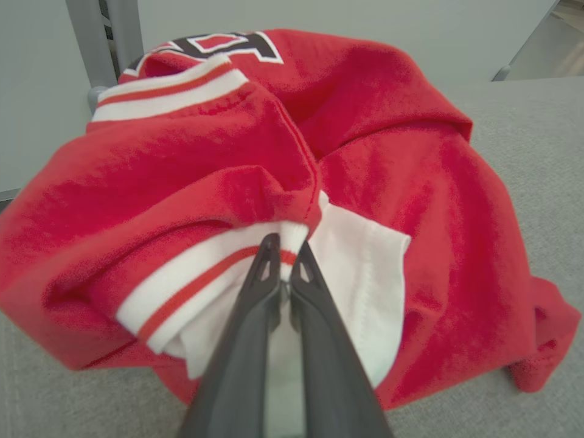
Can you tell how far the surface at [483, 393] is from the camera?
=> The surface at [483, 393] sits about 13.3 cm away.
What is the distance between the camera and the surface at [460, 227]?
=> Around 13.5 cm.
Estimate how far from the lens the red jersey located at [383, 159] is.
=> 14.5 cm.
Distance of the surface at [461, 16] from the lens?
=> 64.0 cm.
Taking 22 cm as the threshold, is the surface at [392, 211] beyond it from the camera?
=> no
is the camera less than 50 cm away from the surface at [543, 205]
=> yes
